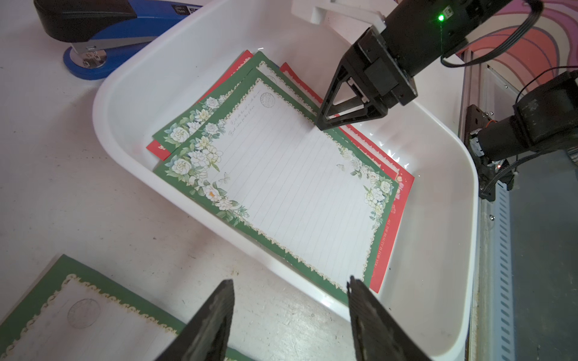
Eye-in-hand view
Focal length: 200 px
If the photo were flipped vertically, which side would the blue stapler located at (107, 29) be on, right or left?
Left
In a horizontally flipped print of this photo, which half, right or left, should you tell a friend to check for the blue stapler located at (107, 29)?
Right
